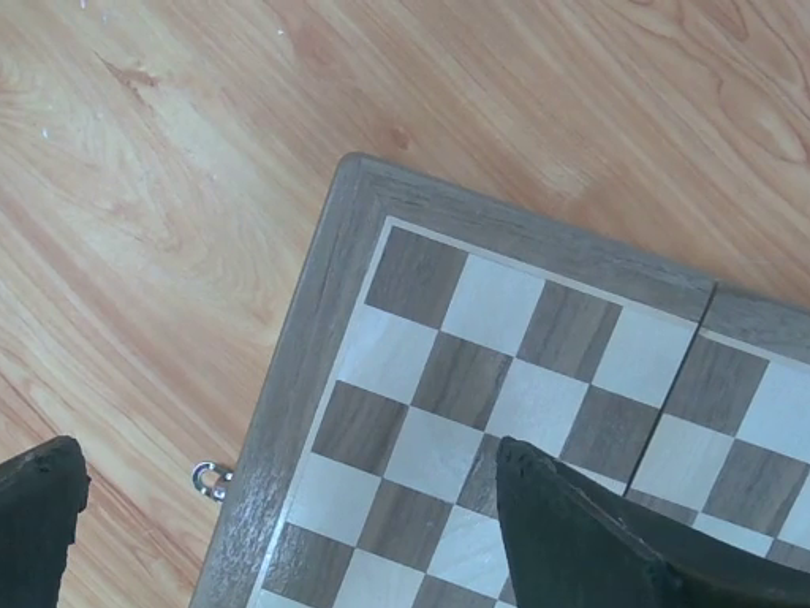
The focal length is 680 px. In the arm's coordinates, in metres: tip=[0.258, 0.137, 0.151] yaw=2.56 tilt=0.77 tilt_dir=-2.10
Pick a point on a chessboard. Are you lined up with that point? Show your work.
Chessboard: at (775, 426)
Going straight down, the gripper lands at: (315, 389)
Gap right in the image ≈ 0.172 m
Gap up in the image ≈ -0.014 m
Image right, in the arm's axes = (cos(yaw), sin(yaw)) = (cos(2.56), sin(2.56)) = (-0.836, 0.549)
Image up, in the arm's axes = (-sin(yaw), cos(yaw)) = (-0.549, -0.836)
Move = gap right × image right + gap up × image up = 0.172 × (-0.836, 0.549) + (-0.014) × (-0.549, -0.836) = (-0.136, 0.106) m
New position = tip + move = (0.258, 0.137) + (-0.136, 0.106) = (0.122, 0.243) m
Length of the move = √((-0.136)² + 0.106²) = 0.172 m
Lined up (within 0.02 m)? 0.172 ≥ 0.02, so no
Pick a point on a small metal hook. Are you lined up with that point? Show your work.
Small metal hook: at (215, 490)
Going straight down, the gripper lands at: (315, 389)
Gap right in the image ≈ -0.045 m
Gap up in the image ≈ -0.048 m
Image right, in the arm's axes = (cos(yaw), sin(yaw)) = (cos(2.56), sin(2.56)) = (-0.836, 0.549)
Image up, in the arm's axes = (-sin(yaw), cos(yaw)) = (-0.549, -0.836)
Move = gap right × image right + gap up × image up = -0.045 × (-0.836, 0.549) + (-0.048) × (-0.549, -0.836) = (0.064, 0.015) m
New position = tip + move = (0.258, 0.137) + (0.064, 0.015) = (0.322, 0.152) m
Length of the move = √(0.064² + 0.015²) = 0.066 m
Lined up (within 0.02 m)? 0.066 ≥ 0.02, so no
